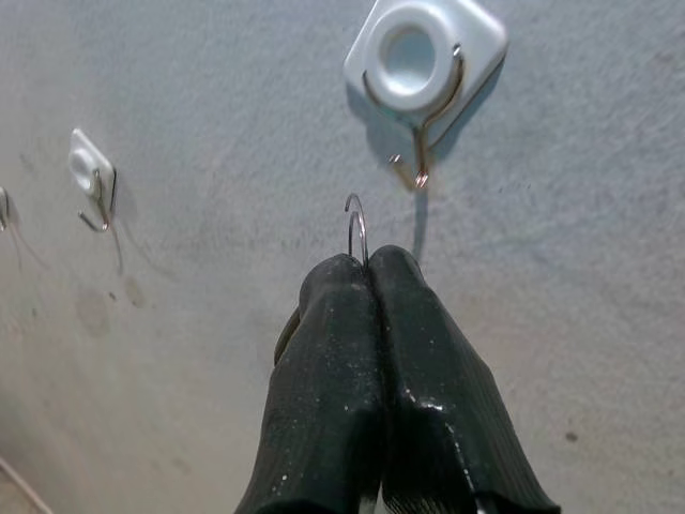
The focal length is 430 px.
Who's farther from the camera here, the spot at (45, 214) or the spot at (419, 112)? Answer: Looks like the spot at (45, 214).
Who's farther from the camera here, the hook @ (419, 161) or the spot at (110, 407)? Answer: It's the spot at (110, 407).
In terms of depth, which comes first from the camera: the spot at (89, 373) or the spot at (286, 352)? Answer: Looks like the spot at (286, 352).
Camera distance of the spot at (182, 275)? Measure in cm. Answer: About 26.2 centimeters from the camera.
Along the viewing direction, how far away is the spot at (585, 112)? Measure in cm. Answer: It's 11.4 centimeters away.
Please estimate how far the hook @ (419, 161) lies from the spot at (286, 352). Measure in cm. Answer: Roughly 9.8 centimeters.
